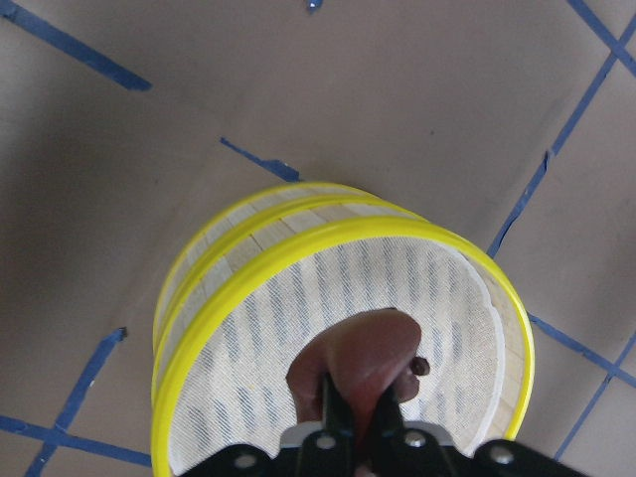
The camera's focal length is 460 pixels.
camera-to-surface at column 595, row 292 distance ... 0.458 meters
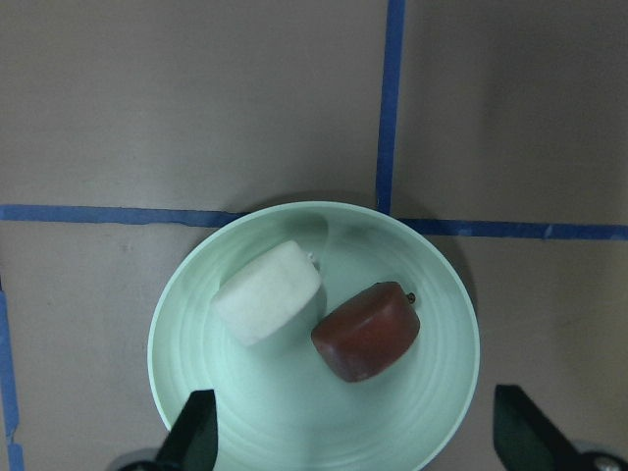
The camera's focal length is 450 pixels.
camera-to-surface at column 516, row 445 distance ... 0.130 meters
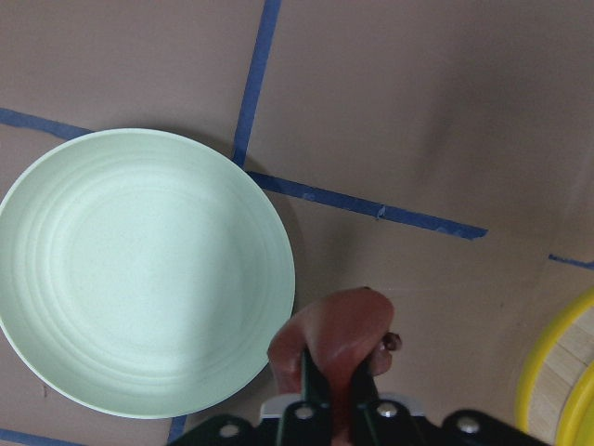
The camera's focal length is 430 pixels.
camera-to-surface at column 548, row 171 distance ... 0.306 meters
